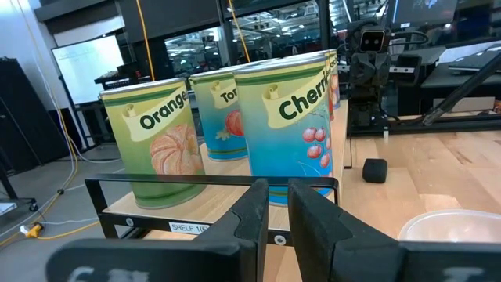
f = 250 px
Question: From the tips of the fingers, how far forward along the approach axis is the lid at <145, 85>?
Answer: 0.095 m.

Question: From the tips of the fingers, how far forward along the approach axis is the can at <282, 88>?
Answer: 0.062 m.

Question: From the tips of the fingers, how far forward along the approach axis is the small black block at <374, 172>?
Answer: 0.328 m.

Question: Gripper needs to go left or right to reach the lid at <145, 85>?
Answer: Left.

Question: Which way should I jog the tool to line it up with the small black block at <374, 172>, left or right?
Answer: Right.

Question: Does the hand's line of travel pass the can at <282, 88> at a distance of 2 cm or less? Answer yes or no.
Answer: No.

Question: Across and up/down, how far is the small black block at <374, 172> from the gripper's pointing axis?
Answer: Right by 0.216 m, down by 0.157 m.

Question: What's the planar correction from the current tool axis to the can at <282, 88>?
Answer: Right by 0.008 m, up by 0.033 m.

